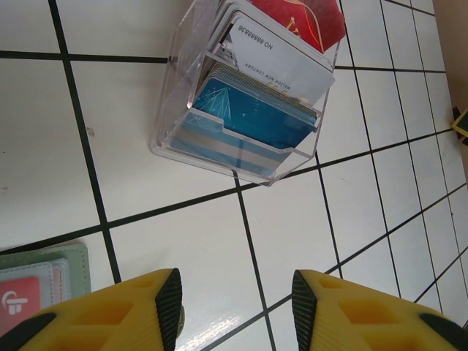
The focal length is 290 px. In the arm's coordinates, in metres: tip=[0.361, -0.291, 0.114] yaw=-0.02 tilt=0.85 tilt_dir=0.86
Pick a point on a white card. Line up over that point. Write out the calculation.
White card: pixel (281, 62)
Going straight down, the gripper lands at: (135, 254)
Error right in the picture ≈ 0.066 m
Error up in the picture ≈ 0.120 m
Picture right, in the arm's axes = (cos(yaw), sin(yaw)) = (cos(-0.02), sin(-0.02)) = (1.000, -0.020)
Picture up, in the arm's axes = (-sin(yaw), cos(yaw)) = (0.020, 1.000)
Move = error right * picture right + error up * picture up = 0.066 * (1.000, -0.020) + 0.120 * (0.020, 1.000) = (0.068, 0.119) m
New position = tip + move = (0.361, -0.291) + (0.068, 0.119) = (0.429, -0.172) m
Length of the move = sqrt(0.068^2 + 0.119^2) = 0.137 m
Lined up already (within 0.02 m)? 0.137 >= 0.02, so no
